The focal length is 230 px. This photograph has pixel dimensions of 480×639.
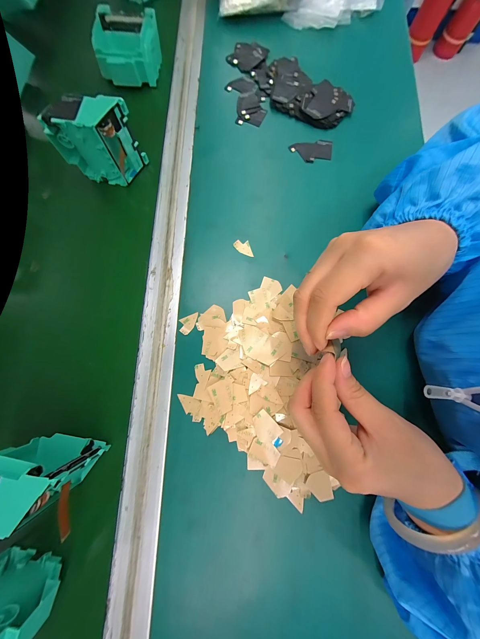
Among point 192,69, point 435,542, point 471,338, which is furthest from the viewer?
point 192,69

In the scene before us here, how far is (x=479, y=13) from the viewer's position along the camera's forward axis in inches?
44.99

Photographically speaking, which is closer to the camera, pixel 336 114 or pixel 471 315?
pixel 471 315

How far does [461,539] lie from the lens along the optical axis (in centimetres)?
15.2

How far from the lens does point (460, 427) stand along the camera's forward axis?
175 mm

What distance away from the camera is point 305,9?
33.2cm

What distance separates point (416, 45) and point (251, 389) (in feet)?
6.819

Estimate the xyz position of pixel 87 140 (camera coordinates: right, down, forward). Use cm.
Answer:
(-15.5, -18.2, 23.4)

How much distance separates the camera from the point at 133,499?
217mm

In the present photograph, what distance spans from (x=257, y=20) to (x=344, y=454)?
1.795ft

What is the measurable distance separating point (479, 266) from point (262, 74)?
357 mm

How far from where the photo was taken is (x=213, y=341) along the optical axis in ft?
0.798

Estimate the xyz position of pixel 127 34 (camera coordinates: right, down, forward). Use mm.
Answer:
(-145, -367, 297)

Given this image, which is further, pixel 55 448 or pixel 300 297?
pixel 55 448

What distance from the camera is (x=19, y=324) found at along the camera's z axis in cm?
29.6

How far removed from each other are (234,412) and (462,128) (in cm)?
35.0

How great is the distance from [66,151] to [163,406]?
296 millimetres

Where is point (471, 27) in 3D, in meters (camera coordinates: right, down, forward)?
(1.191, -1.503, 1.190)

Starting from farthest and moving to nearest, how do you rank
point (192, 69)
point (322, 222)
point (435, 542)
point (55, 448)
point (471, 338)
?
1. point (192, 69)
2. point (322, 222)
3. point (55, 448)
4. point (471, 338)
5. point (435, 542)

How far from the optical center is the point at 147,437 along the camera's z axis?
226 mm

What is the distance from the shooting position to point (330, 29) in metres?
0.323

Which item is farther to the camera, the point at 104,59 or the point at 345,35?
the point at 345,35
